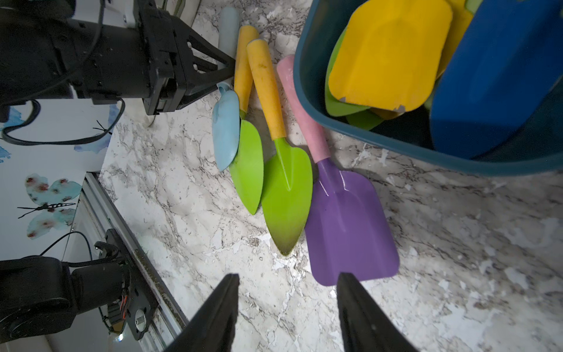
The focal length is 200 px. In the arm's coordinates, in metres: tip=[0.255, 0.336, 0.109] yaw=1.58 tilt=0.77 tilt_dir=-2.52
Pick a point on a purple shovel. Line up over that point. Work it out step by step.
Purple shovel: pixel (350, 245)
Going straight down, the gripper lands at: (333, 250)
Error right in the picture ~ 0.015 m
Error up in the picture ~ 0.006 m
Picture right, in the arm's axes = (cos(yaw), sin(yaw)) = (cos(1.58), sin(1.58)) = (-0.009, 1.000)
Picture up, in the arm's axes = (-sin(yaw), cos(yaw)) = (-1.000, -0.009)
Move = error right * picture right + error up * picture up = 0.015 * (-0.009, 1.000) + 0.006 * (-1.000, -0.009) = (-0.006, 0.015) m
New position = tip + move = (0.255, 0.336) + (-0.006, 0.015) = (0.249, 0.351) m
Distance to move = sqrt((-0.006)**2 + 0.015**2) = 0.016 m
Lined up before moving (within 0.02 m)? 0.016 < 0.02, so yes
